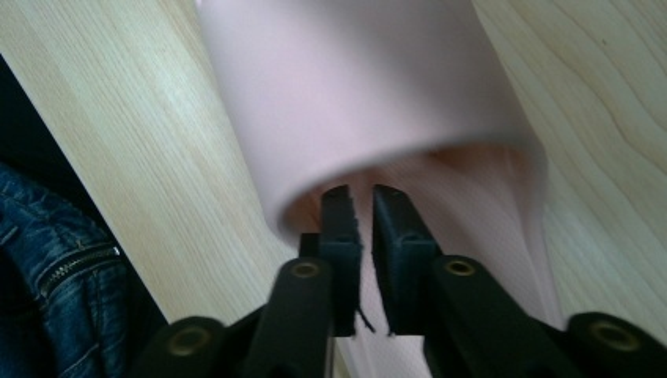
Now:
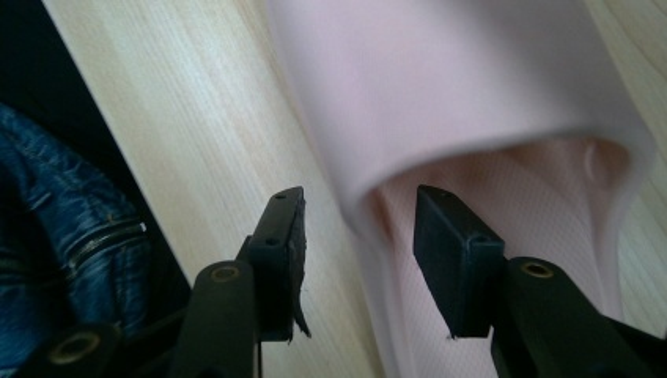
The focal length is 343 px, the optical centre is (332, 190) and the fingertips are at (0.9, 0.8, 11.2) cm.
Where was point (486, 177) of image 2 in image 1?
[426, 178]
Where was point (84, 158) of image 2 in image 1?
[50, 190]
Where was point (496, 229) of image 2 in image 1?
[433, 226]
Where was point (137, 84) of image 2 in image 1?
[94, 121]
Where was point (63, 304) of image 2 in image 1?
[38, 334]
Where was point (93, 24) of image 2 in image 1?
[49, 69]
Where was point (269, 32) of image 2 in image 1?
[213, 67]
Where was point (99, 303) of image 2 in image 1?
[74, 327]
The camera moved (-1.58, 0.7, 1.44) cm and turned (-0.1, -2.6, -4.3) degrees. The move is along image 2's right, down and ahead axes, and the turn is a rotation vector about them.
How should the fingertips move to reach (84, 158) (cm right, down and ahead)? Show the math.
Same point in image 1: (50, 190)
Lens distortion: small
With the camera's turn undone = (50, 190) rotated by (0.1, 2.6, 4.3) degrees = (76, 170)
Disparity in y = 170 - 158 = 12 px
Pixels from centre = 170 - 190 = -20 px
Depth = (focal length * move down - pixels from centre * move ahead) / disparity = (343 * 0.7 - (-20) * 1.44) / 12 = (240.1 - (-28.8)) / 12 = 268.9 / 12 = 22.4 cm
Right of the camera: about -16.4 cm
Down from the camera: about -2.1 cm
Offset = (right, down, depth) - fingertips = (-16.4, -2.1, 22.4) - (0.9, 0.8, 11.2) = (-17.3, -2.9, 11.2) cm
Would the fingertips close on that exact spot? no
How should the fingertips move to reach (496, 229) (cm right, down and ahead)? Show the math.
Same point in image 1: (433, 226)
Lens distortion: small
With the camera's turn undone = (433, 226) rotated by (0.1, 2.6, 4.3) degrees = (447, 234)
Disparity in x = 447 - 496 = -49 px
Pixels from centre = 447 - 332 = 115 px
Depth = (focal length * move right - pixels from centre * move ahead) / disparity = (343 * (-1.58) - 115 * 1.44) / (-49) = (-541.94 - 165.6) / (-49) = -707.54 / (-49) = 14.4 cm
Right of the camera = (x - centre x) * depth / focal length = (496 - 332) * 14.4 / 343 = 6.9 cm
Down from the camera = (y - centre y) * depth / focal length = (229 - 190) * 14.4 / 343 = 1.6 cm
Offset = (right, down, depth) - fingertips = (6.9, 1.6, 14.4) - (0.9, 0.8, 11.2) = (6.0, 0.8, 3.2) cm
Would the fingertips close on that exact spot? no
